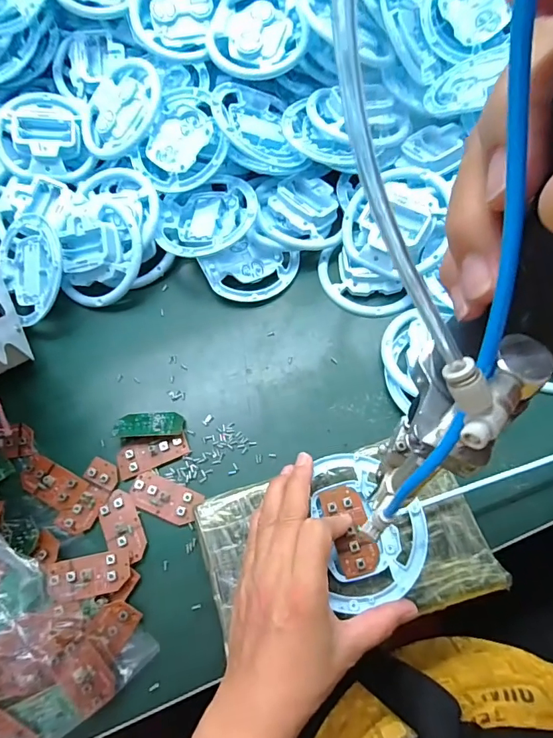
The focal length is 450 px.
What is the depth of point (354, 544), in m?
0.319
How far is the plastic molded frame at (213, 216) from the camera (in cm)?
44.9
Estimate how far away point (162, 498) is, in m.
0.370
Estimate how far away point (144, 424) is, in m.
0.394
